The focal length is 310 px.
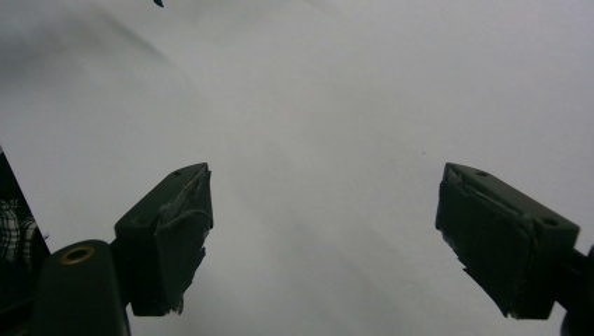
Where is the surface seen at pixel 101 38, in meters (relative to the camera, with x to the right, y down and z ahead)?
(-0.175, -0.116, 0.271)

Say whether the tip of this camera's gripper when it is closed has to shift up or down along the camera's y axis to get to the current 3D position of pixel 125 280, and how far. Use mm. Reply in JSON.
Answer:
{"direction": "down", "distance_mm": 18}

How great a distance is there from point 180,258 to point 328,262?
0.111 metres

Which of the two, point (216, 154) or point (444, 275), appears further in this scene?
point (216, 154)

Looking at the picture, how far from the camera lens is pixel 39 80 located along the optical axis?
0.823ft

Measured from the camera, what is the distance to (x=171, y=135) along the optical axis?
0.217m

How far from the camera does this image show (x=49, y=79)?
25.1 centimetres

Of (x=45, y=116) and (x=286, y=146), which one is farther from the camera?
(x=45, y=116)

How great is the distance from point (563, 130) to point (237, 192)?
21.7cm

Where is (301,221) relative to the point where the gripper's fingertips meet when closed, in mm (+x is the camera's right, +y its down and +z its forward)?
(-6, 26, 69)

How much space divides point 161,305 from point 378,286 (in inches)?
4.92

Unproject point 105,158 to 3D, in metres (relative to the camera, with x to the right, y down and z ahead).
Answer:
(-0.133, -0.006, 0.210)

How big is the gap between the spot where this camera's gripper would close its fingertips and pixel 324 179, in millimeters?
82

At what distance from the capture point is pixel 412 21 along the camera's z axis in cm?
25.7

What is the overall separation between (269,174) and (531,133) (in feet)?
0.574

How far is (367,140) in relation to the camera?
205mm

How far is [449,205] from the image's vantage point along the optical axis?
3.35 inches

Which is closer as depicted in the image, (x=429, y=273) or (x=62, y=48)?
(x=429, y=273)

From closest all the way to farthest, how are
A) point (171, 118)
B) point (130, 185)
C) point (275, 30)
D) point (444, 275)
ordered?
point (444, 275), point (130, 185), point (171, 118), point (275, 30)

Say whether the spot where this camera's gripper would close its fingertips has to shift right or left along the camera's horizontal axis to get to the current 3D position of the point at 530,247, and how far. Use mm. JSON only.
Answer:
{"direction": "right", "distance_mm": 40}

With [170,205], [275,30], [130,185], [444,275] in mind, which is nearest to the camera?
[170,205]

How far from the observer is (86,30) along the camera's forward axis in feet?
0.912

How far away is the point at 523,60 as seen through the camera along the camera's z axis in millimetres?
229

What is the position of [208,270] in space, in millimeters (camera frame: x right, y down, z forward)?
(-50, 58, 172)

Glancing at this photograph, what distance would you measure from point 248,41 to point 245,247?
174mm

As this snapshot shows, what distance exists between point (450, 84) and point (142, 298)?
23.3 centimetres

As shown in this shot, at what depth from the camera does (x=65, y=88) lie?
0.802 ft
